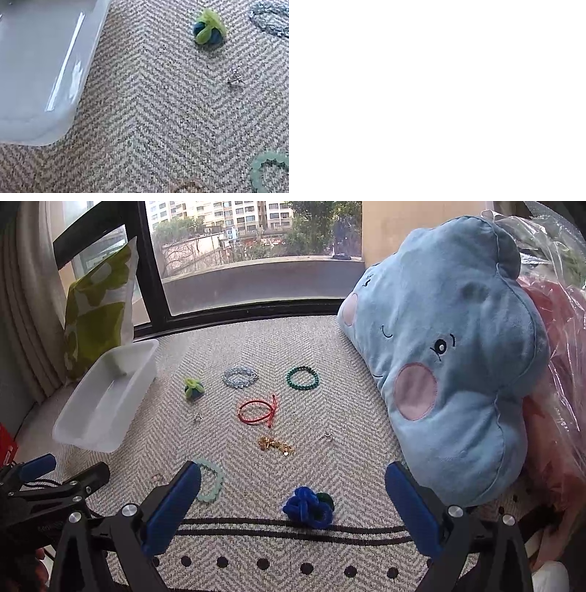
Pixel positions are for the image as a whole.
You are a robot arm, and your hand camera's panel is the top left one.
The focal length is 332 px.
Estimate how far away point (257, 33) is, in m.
0.361
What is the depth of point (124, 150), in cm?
28.0
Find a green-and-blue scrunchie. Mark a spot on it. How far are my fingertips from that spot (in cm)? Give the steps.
Where the fingertips would meet: pixel (174, 190), depth ≈ 13.1 cm
Green-and-blue scrunchie: pixel (209, 26), depth ≈ 33.7 cm
Ahead = object depth − fingertip depth = 33.7 − 13.1 = 20.6 cm
Right of the fingertips ≈ 3.6 cm
Down from the fingertips ≈ -11.6 cm
Straight-line distance = √(ahead² + right² + down²) = √(20.6² + 3.6² + (-11.6)²) = 23.9 cm
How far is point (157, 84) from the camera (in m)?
0.323
